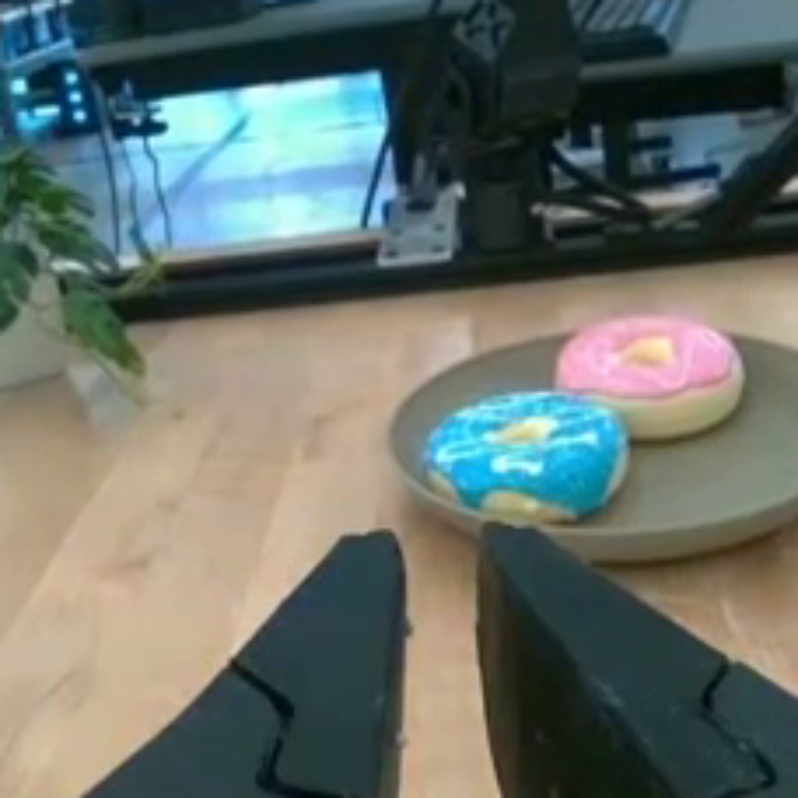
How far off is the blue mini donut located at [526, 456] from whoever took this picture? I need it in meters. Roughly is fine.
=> approx. 0.44 meters
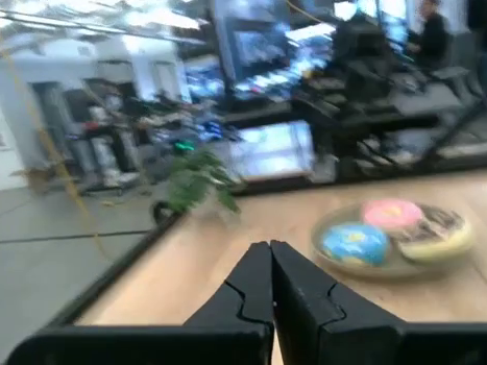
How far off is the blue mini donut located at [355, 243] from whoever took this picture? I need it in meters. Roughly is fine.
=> approx. 0.43 meters
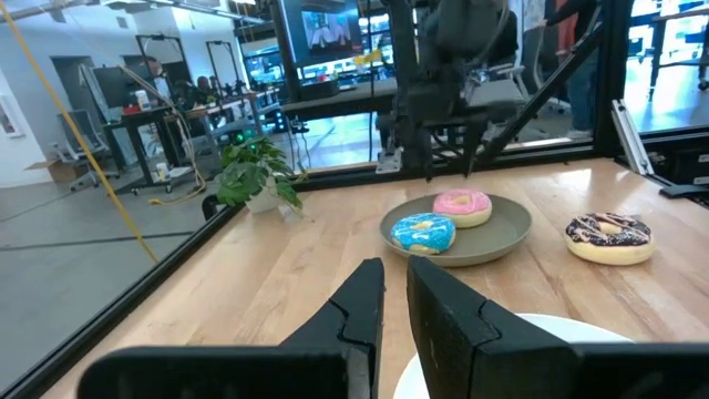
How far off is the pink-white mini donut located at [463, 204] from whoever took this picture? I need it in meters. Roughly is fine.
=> approx. 0.49 meters
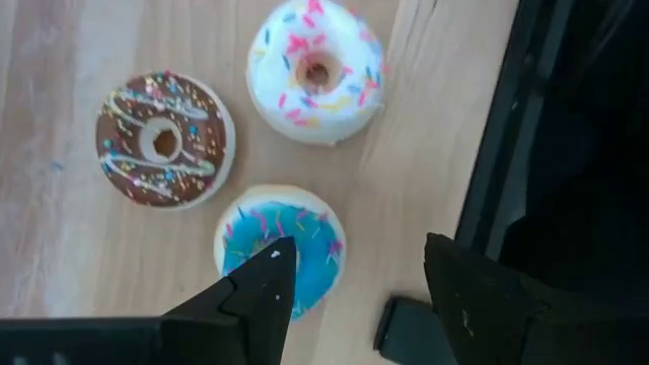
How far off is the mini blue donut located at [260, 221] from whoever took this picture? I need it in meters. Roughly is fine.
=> approx. 0.12 meters
